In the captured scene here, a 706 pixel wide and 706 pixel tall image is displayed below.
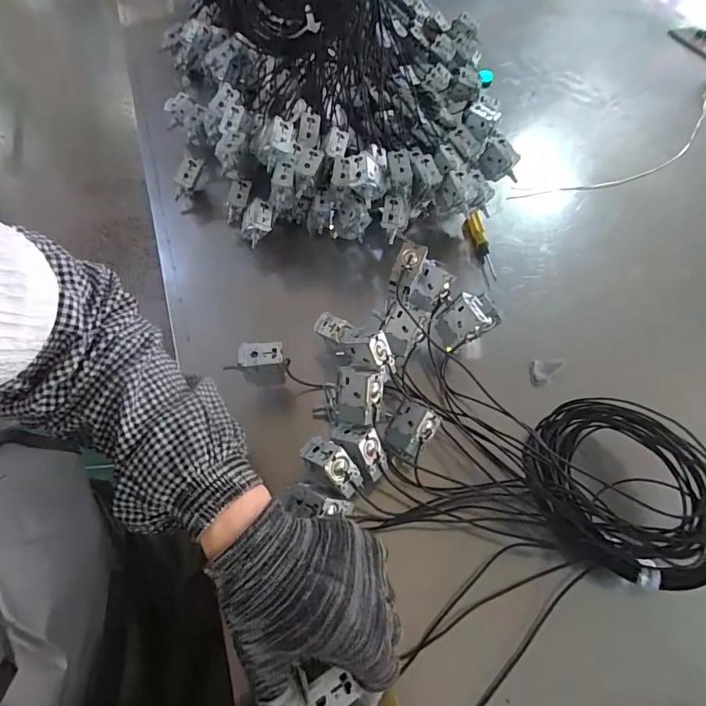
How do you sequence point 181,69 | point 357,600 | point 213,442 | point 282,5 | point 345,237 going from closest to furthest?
point 357,600 < point 213,442 < point 345,237 < point 282,5 < point 181,69

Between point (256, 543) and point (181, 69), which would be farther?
point (181, 69)

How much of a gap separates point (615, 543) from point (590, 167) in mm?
578

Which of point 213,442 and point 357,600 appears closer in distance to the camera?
point 357,600

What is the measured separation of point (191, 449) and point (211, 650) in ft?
0.660

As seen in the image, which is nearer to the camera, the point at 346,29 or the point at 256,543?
the point at 256,543

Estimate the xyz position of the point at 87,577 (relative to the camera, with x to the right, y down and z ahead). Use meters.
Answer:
(-0.134, 0.113, 0.223)

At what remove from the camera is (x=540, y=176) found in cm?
66.2

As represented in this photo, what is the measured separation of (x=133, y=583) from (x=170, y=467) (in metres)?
0.173

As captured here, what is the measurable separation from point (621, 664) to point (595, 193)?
0.587 metres

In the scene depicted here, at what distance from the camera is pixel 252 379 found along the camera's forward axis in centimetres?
41.1

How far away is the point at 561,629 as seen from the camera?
39.4 cm

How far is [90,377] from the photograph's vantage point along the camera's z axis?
11.24 inches

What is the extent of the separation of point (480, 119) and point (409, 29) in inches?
13.41

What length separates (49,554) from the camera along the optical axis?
0.207 meters

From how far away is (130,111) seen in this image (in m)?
2.225

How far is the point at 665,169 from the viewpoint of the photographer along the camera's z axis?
2.276ft

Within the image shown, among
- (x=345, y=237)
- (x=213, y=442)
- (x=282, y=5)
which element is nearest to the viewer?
(x=213, y=442)

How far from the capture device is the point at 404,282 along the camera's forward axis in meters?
0.414

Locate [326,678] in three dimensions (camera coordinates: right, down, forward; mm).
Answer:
(-16, 204, 278)

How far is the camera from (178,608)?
0.375 m

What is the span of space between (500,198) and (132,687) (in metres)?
0.672

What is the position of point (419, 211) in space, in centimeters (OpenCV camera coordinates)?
(8.9, -18.8, 58.9)
